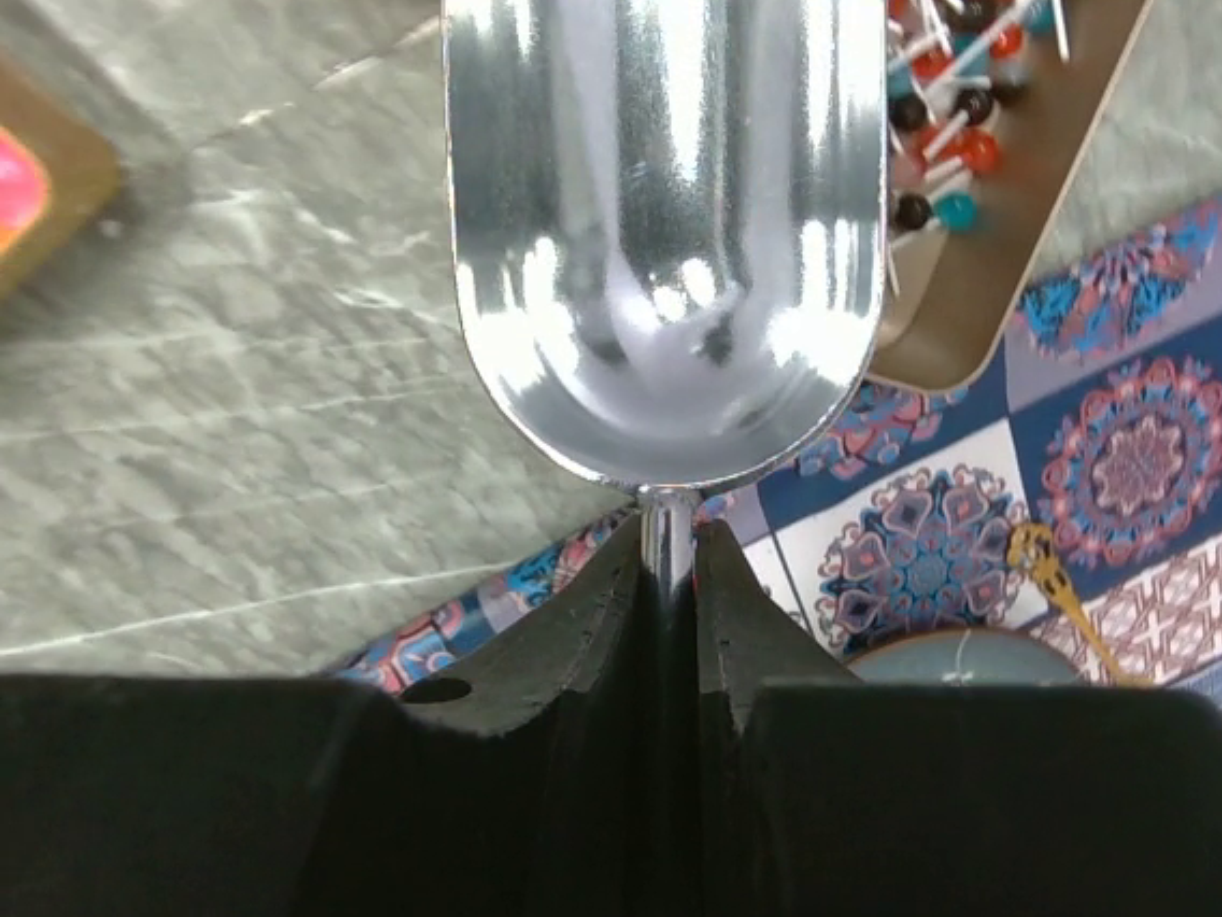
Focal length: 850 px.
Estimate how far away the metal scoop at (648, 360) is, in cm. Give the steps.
Real span ≈ 5.2 cm
Opposite edges: (474, 360), (865, 360)
Apparent span = 865 - 474 = 391 px
Distance = focal length * real span / apparent span = 850 * 5.2 / 391 = 11.3 cm
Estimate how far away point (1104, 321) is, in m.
0.359
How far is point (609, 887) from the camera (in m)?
0.077
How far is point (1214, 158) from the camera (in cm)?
34.9
